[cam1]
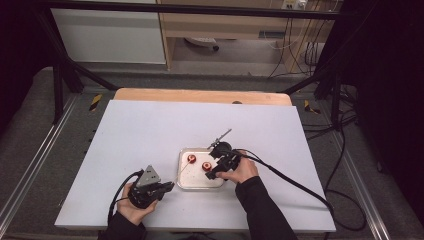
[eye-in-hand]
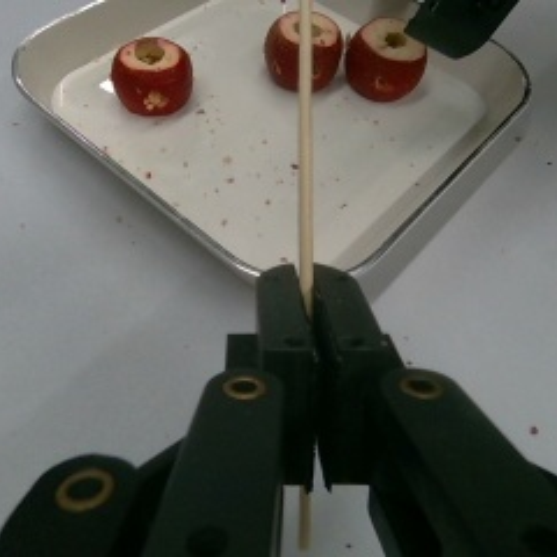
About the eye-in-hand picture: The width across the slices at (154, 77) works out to 0.029m.
